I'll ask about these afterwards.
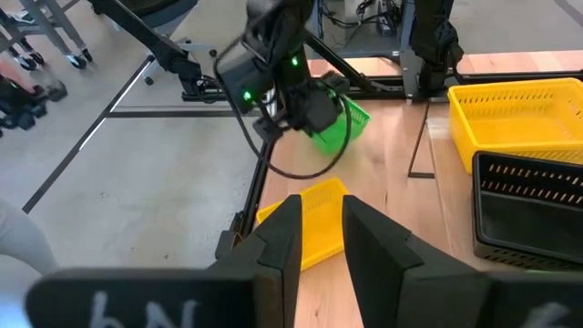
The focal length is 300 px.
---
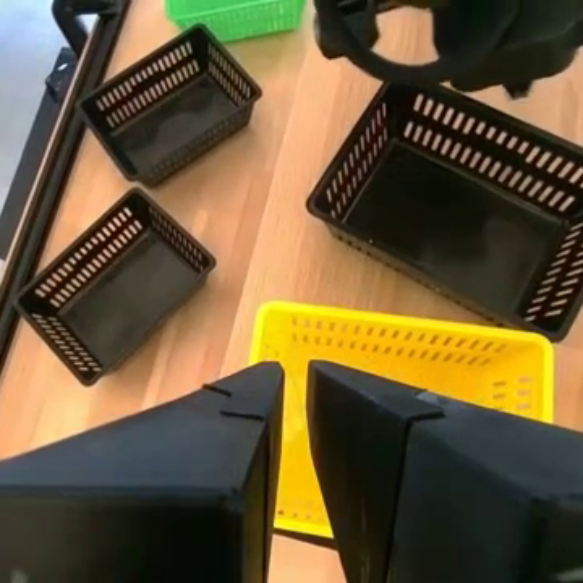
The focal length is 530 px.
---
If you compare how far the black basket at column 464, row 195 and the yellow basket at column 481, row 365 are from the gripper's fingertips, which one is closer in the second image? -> the yellow basket
